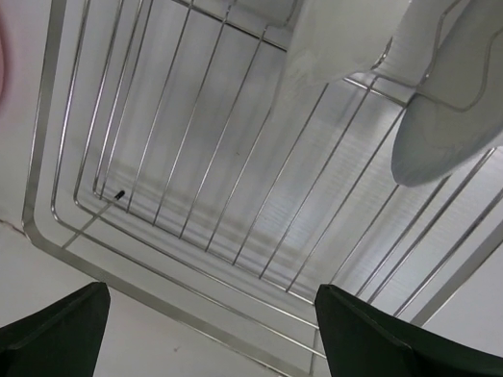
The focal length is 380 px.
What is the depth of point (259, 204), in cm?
36.3
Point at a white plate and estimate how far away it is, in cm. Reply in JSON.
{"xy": [438, 138], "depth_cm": 20.9}
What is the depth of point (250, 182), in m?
0.356
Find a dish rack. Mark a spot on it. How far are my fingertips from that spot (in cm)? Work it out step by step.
Where the fingertips would meet: pixel (208, 290), depth: about 14.9 cm
Dish rack: pixel (212, 207), depth: about 37.7 cm
Ahead = object depth - fingertip depth = 37.7 - 14.9 = 22.8 cm
Right of the fingertips: about -0.1 cm
Down from the fingertips: about -5.0 cm
Distance = sqrt(ahead^2 + right^2 + down^2) = sqrt(22.8^2 + (-0.1)^2 + (-5.0)^2) = 23.3 cm
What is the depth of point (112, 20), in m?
0.328
